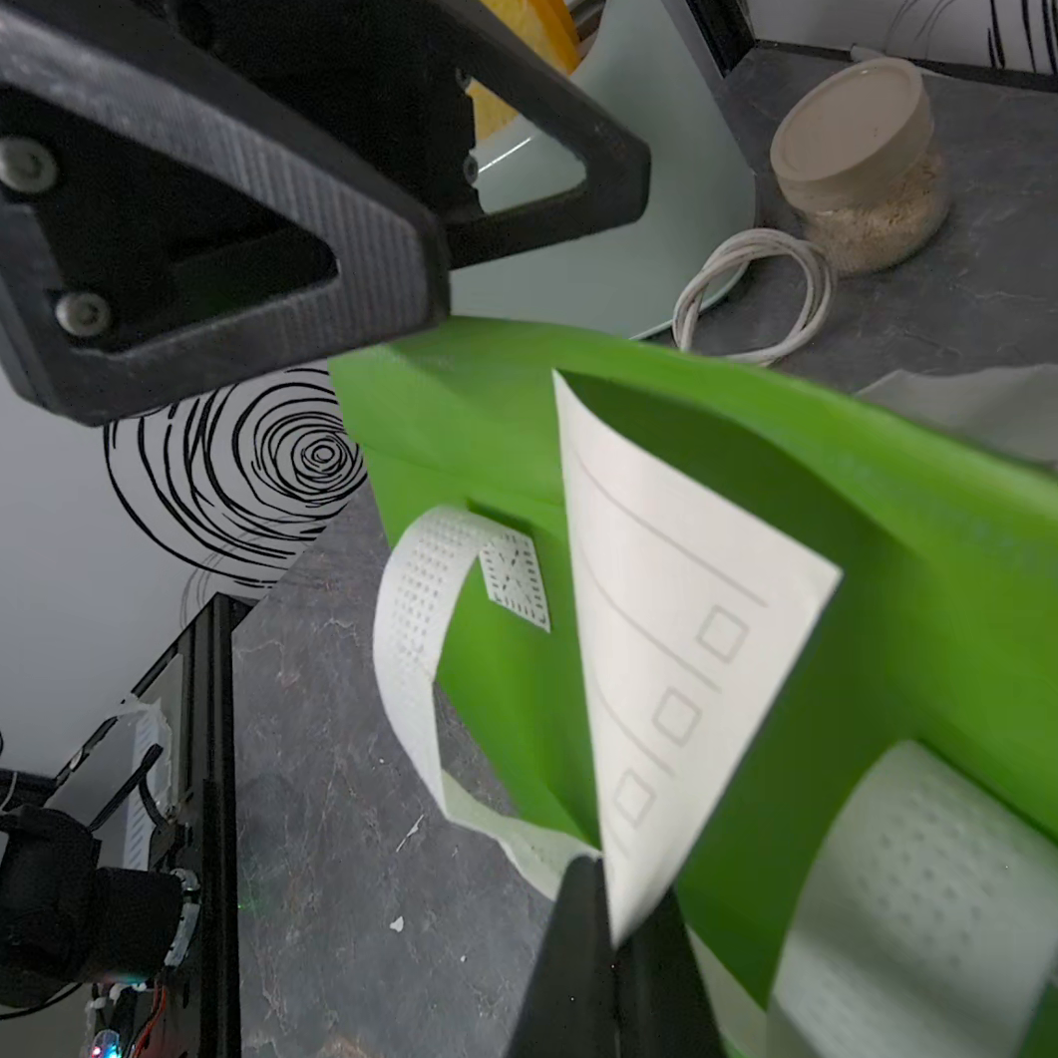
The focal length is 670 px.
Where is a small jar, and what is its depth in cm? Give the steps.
Pixel: (853, 147)
Opposite edges: (781, 189), (938, 148)
Size in the image = sqrt((938 - 781)^2 + (189 - 148)^2) = 162 px
Actual size: about 8.0 cm
Distance from the camera = focal length * actual size / size in the image = 670 * 8.0 / 162 = 33.1 cm
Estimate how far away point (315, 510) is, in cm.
70.3
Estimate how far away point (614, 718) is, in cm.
8.1
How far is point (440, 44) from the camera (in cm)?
15.0
